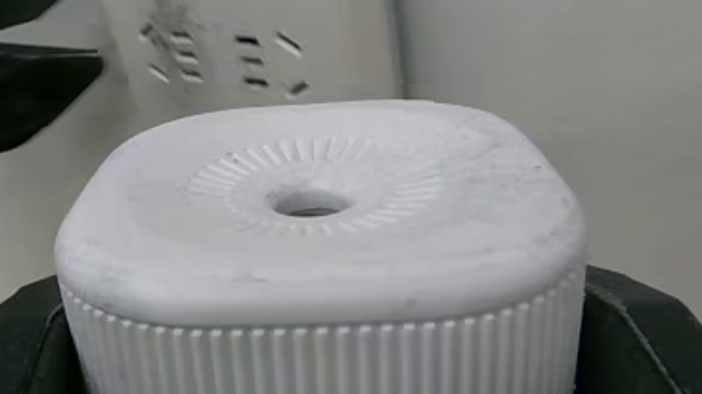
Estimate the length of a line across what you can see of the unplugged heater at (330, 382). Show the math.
Actual span: about 4.9 cm
Opposite edges: (85, 382), (574, 382)
Span in the image = 574 - 85 = 489 px
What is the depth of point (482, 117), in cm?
10.2
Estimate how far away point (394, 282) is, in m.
0.064
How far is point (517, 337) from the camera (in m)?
0.067
